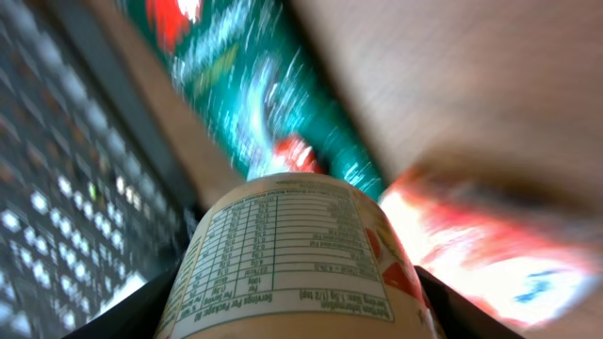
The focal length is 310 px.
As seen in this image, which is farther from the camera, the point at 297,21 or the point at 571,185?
the point at 297,21

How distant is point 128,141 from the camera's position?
35.1cm

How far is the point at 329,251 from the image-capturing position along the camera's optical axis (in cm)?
6.9

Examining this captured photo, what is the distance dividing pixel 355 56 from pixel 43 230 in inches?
13.51

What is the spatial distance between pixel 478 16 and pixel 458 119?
38 millimetres

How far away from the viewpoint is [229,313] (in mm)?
59

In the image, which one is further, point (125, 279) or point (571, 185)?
point (125, 279)

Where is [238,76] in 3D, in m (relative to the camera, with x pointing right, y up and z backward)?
(-0.034, 0.052, -0.172)

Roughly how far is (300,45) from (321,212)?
0.309 feet

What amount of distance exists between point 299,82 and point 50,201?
29.5cm

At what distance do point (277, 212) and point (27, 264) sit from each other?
13.78 inches

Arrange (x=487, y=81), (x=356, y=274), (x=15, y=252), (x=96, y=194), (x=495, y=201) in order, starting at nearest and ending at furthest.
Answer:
(x=356, y=274)
(x=487, y=81)
(x=495, y=201)
(x=15, y=252)
(x=96, y=194)

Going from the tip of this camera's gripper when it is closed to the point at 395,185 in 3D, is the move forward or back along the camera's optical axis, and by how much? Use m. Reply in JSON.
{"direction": "forward", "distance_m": 0.067}

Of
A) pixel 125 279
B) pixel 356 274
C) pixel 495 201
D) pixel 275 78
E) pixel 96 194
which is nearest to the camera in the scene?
pixel 356 274

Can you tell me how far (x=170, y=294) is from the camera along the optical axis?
75mm

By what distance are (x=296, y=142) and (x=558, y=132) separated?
0.382 feet

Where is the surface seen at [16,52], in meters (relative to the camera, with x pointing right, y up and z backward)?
(-0.231, 0.096, -0.248)

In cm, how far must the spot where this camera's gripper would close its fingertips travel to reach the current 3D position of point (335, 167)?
8.6

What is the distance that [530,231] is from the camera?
0.13 meters

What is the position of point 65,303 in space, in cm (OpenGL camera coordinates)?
(-26.3, -15.2, -34.1)

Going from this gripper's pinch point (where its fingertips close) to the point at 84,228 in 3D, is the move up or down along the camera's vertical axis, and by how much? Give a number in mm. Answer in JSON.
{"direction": "down", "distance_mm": 31}

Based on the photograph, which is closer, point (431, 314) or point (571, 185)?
point (431, 314)

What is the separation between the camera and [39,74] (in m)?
0.26

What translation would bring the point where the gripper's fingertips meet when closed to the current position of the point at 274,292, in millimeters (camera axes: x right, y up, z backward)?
(-5, 10, 34)

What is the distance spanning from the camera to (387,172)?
164 millimetres

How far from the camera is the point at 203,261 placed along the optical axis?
74mm

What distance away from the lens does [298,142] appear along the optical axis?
17.6cm
